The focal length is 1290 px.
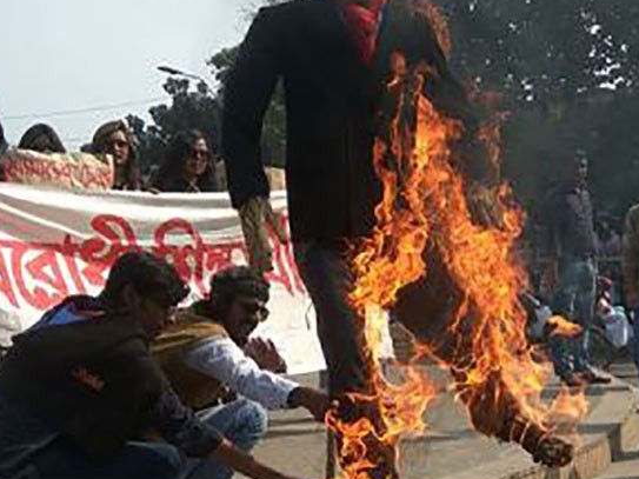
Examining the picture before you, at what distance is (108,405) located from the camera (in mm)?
4135

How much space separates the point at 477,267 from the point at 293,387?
72 cm

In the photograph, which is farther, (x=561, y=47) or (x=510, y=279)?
(x=561, y=47)

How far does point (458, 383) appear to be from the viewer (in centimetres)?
395

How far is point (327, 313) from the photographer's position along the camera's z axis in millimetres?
3780

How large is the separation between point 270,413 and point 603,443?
206 centimetres

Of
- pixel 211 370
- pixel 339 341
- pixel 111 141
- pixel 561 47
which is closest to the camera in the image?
pixel 339 341

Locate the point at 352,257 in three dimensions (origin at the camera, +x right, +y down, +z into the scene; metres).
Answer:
(0.10, 0.05, 3.82)

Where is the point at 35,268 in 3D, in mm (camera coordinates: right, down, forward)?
(-1383, 143, 6324)

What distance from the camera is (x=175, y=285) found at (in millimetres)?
4315

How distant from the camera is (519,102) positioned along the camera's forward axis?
2150 cm

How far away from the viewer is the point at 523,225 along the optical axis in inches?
167

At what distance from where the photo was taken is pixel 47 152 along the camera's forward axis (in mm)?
7141

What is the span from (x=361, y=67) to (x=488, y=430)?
1.17 metres

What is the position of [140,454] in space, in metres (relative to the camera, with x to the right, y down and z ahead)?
(-0.58, 0.70, 4.22)

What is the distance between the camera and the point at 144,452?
422 cm

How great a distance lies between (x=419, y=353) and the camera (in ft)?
14.0

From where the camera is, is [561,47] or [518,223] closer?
[518,223]

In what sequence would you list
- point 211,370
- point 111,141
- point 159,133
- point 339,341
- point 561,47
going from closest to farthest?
point 339,341, point 211,370, point 111,141, point 561,47, point 159,133

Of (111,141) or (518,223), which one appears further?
(111,141)

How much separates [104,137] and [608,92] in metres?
16.4

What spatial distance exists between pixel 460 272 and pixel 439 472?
7.02 ft

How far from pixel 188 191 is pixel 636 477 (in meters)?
2.86
